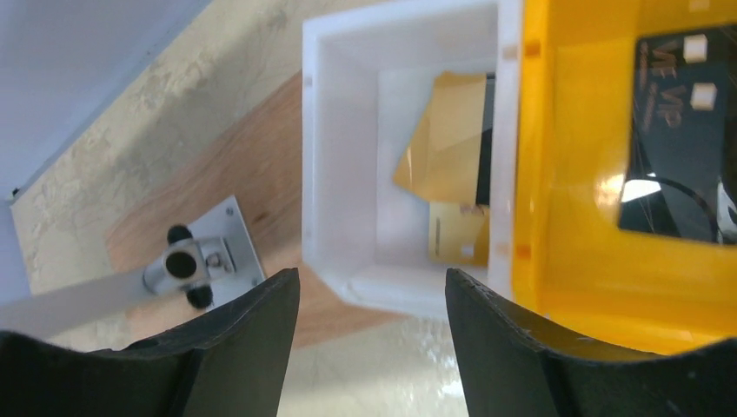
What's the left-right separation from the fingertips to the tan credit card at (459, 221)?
Right by 0.060 metres.

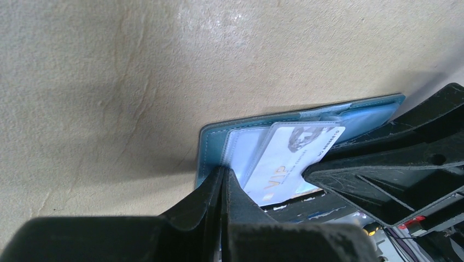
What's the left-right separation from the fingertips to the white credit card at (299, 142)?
Right by 0.047 metres.

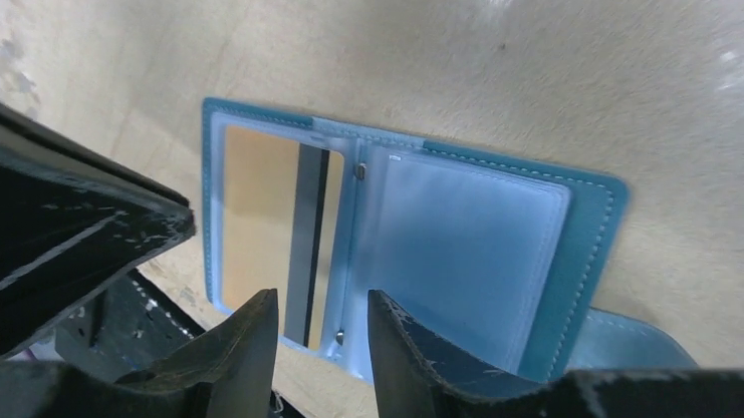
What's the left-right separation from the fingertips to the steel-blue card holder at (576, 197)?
Right by 0.073 metres.

